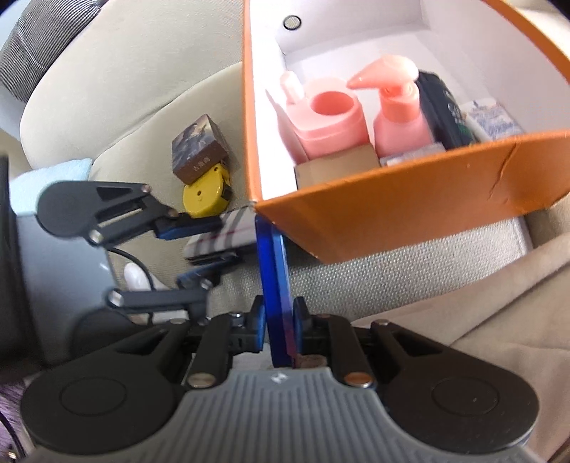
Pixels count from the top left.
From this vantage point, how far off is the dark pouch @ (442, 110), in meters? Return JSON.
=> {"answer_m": 0.175}
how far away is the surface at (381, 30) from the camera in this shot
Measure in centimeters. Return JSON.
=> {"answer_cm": 26.7}
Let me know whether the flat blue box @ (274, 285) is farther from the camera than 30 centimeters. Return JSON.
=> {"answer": false}
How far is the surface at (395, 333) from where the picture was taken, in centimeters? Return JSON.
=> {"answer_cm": 7.9}
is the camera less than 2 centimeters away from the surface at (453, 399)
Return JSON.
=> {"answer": false}
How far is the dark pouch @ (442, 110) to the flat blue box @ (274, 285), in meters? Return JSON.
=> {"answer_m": 0.194}
